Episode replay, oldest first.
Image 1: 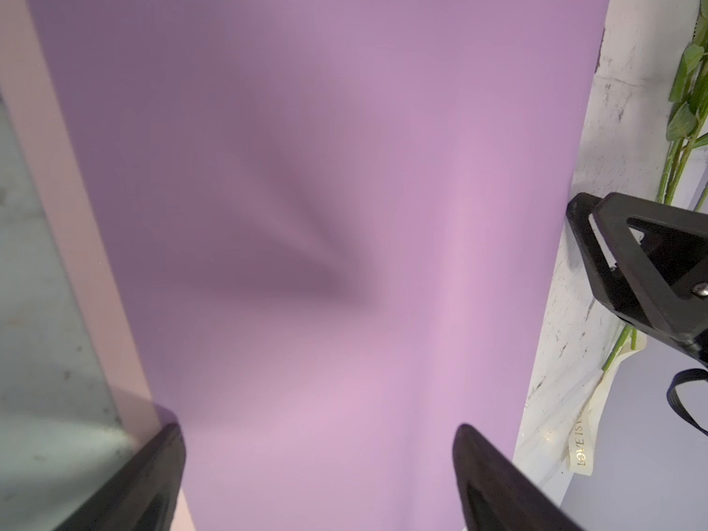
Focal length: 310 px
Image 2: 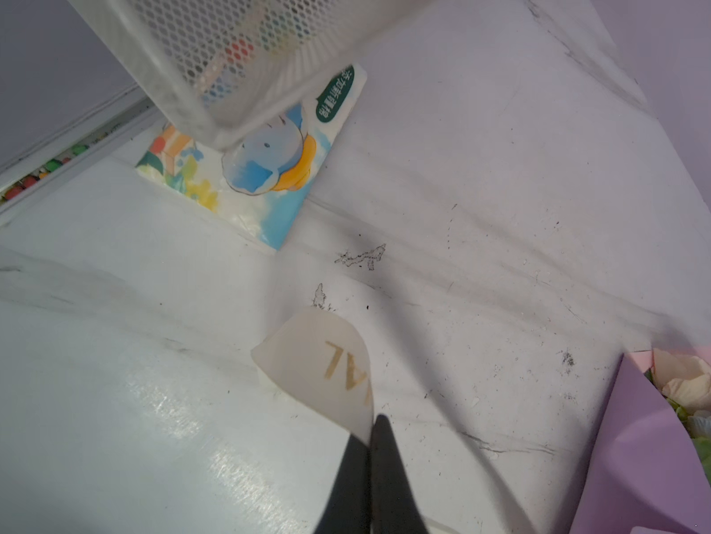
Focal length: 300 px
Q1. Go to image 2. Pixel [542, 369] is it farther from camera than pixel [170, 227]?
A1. Yes

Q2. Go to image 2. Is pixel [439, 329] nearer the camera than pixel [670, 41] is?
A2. Yes

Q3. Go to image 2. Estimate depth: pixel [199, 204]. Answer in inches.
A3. 7.2 inches

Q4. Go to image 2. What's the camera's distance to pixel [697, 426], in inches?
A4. 11.6 inches

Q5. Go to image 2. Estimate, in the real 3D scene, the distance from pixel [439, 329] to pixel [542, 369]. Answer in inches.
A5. 5.1 inches

